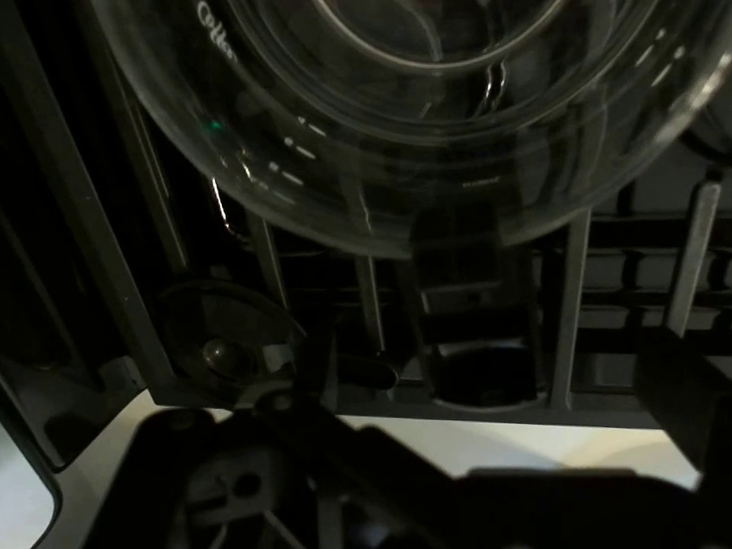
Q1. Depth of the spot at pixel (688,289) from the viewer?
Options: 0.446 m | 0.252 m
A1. 0.252 m

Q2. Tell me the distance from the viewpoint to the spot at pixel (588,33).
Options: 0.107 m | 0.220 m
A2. 0.220 m

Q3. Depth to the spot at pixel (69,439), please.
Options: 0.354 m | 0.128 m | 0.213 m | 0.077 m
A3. 0.354 m

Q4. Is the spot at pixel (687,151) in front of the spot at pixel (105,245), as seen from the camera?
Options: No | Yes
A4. Yes

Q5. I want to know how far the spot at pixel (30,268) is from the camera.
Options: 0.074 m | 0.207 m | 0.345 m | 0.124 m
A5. 0.345 m

